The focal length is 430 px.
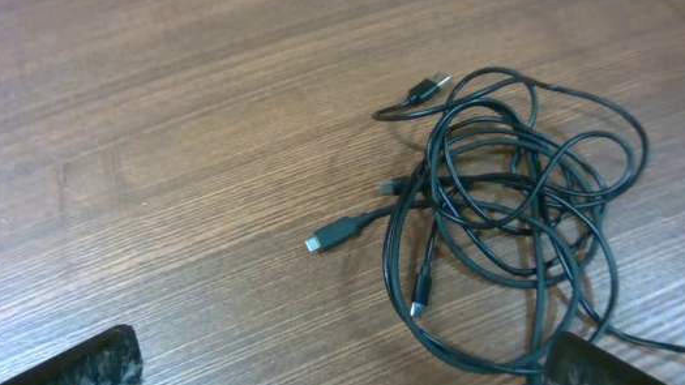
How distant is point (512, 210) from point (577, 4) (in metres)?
0.215

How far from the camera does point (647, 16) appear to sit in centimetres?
33.9

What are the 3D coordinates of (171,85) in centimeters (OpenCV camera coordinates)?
(-12.7, -8.0, 31.8)

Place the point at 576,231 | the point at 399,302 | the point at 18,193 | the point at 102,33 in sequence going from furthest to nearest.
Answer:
the point at 102,33 > the point at 18,193 > the point at 576,231 > the point at 399,302

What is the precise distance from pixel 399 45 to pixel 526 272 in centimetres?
19.6

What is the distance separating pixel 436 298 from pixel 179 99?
0.227 metres

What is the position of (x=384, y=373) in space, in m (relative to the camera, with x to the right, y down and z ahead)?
(0.021, 0.093, 0.214)

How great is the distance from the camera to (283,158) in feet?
0.924

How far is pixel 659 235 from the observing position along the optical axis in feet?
0.804

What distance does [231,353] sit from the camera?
0.222m

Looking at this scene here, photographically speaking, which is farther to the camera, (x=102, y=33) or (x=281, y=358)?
(x=102, y=33)

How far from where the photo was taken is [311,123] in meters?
0.296

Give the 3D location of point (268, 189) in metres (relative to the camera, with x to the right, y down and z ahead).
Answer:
(-0.047, -0.002, 0.270)

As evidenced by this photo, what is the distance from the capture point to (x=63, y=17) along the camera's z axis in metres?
0.361

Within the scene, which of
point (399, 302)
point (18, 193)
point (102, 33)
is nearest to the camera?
point (399, 302)

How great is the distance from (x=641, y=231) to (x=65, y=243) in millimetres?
347

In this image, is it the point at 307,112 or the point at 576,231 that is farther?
the point at 307,112

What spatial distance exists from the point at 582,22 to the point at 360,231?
257 mm

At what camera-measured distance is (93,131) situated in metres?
0.299

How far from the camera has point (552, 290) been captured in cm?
23.2

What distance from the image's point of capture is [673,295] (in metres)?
0.228

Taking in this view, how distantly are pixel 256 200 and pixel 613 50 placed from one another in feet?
0.956

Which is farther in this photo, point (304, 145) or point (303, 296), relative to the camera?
point (304, 145)
